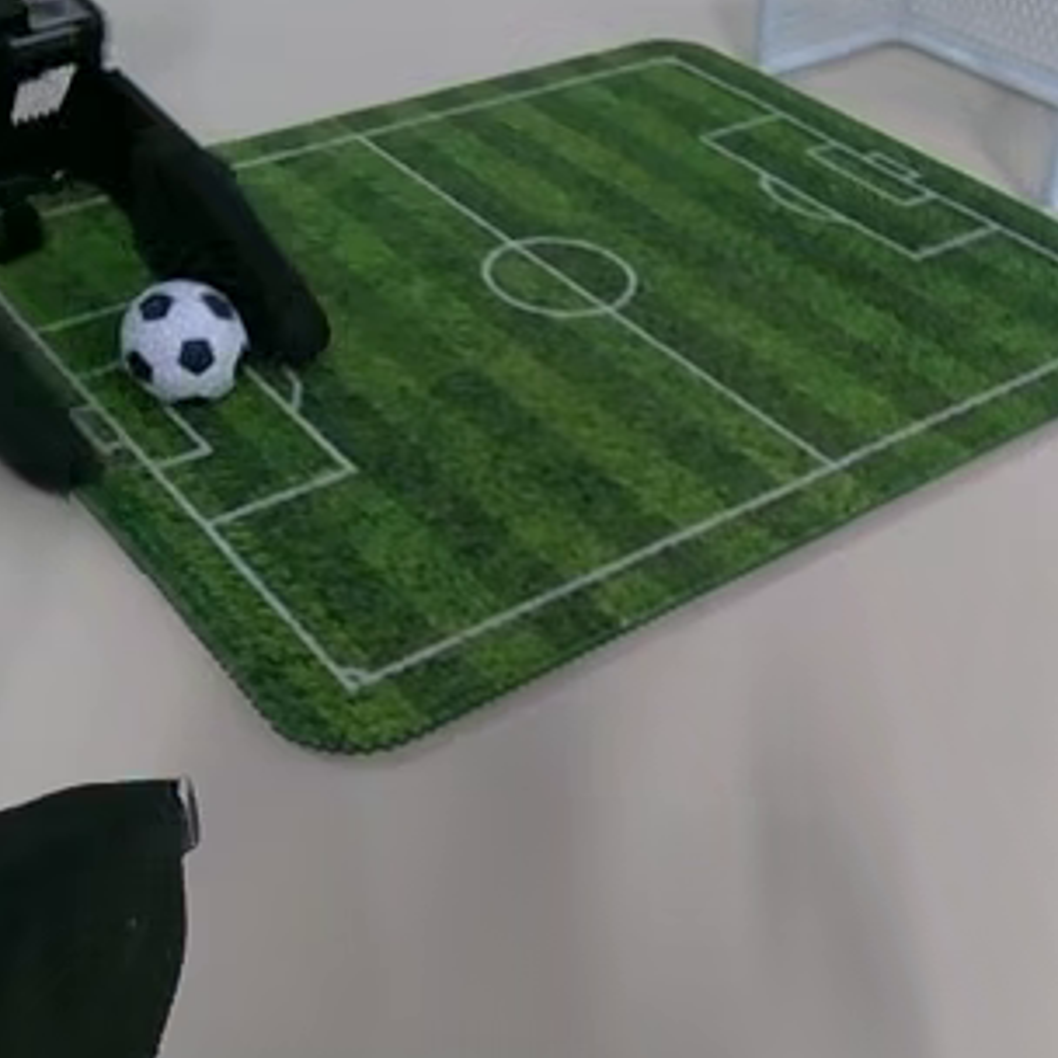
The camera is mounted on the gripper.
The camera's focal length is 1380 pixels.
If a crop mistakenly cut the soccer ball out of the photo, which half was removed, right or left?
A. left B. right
A.
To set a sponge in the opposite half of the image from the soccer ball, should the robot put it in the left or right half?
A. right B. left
A.
